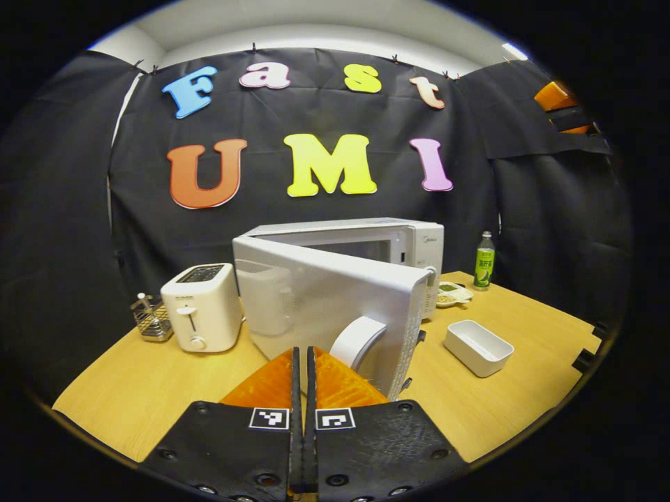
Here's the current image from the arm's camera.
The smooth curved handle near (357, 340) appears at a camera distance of 13 centimeters.
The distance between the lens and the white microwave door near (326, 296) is 18 centimeters.
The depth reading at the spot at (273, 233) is 36 centimeters.
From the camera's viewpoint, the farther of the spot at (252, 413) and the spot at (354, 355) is the spot at (354, 355).
